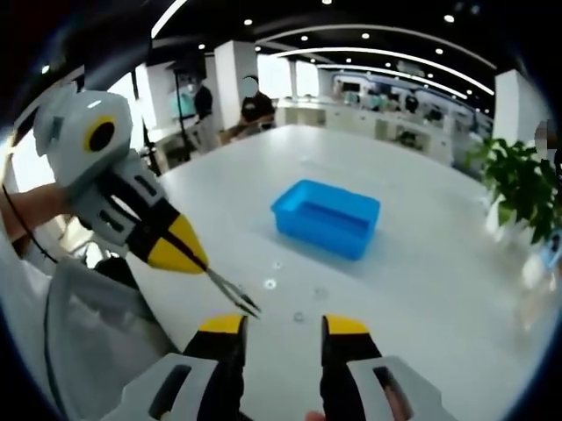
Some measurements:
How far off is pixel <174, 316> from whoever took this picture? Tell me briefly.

The picture puts pixel <174, 316> at a depth of 8.4 in.

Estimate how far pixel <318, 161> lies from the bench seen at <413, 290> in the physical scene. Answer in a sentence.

A straight line from the bench seen at <413, 290> to pixel <318, 161> would be 19.5 in long.

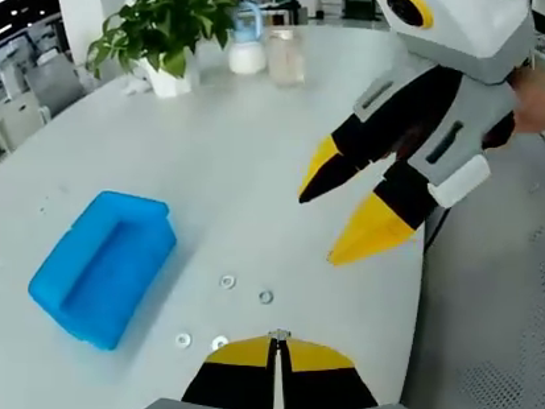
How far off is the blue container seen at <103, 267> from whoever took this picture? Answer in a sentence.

The picture puts the blue container seen at <103, 267> at a depth of 11.5 in.

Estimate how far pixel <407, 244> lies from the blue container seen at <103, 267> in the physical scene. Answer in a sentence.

A straight line from the blue container seen at <103, 267> to pixel <407, 244> would be 14.1 in long.

